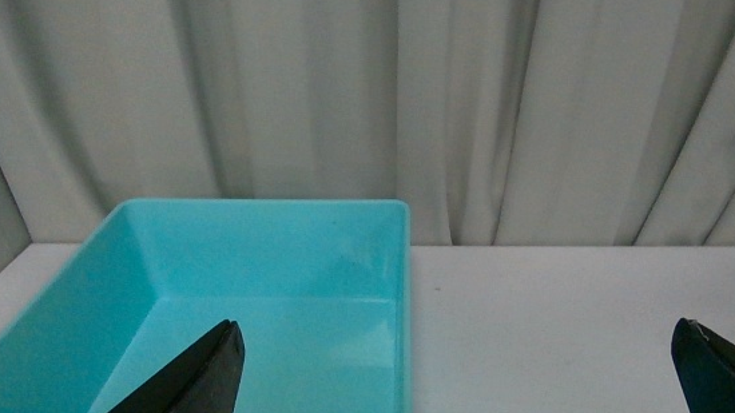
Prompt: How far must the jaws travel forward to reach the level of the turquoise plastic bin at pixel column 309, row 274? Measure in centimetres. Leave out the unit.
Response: 30.9

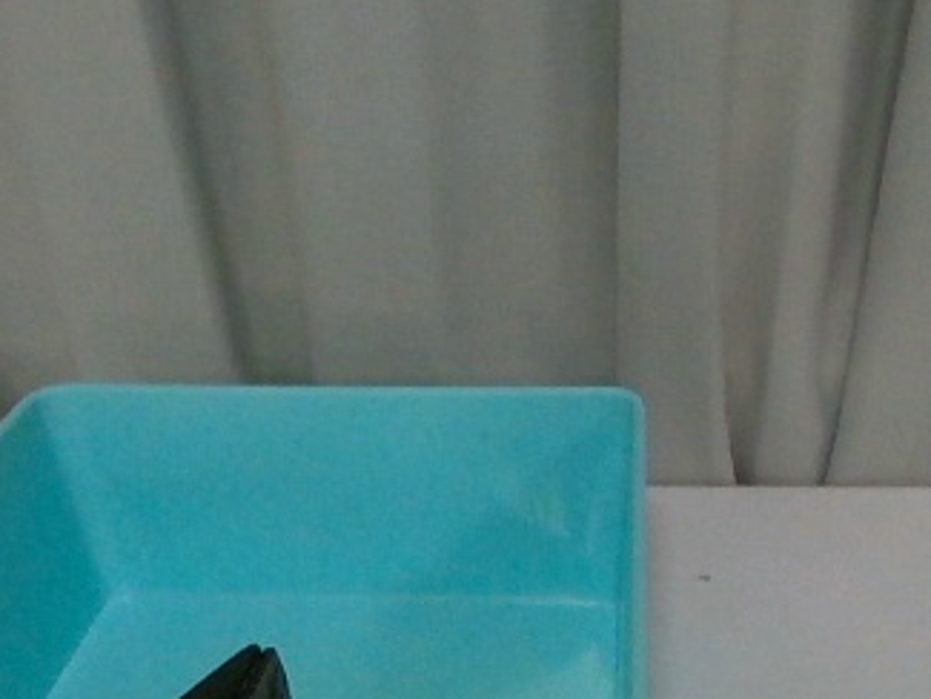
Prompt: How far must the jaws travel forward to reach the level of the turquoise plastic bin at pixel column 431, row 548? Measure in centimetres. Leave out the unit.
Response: 31.2

